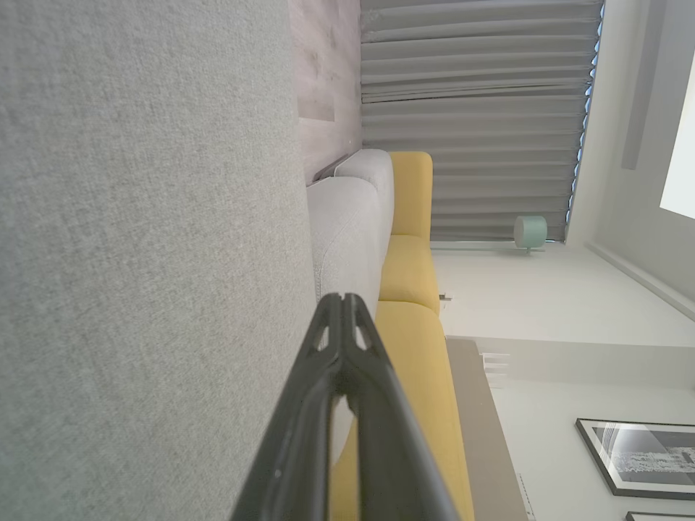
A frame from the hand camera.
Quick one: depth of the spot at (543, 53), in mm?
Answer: 2717 mm
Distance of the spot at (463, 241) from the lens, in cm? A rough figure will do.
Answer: 337 cm
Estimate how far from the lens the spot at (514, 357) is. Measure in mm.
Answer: 1911 mm
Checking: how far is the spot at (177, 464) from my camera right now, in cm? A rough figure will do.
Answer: 17 cm
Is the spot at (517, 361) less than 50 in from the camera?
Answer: no
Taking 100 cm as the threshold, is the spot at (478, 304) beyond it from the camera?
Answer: yes
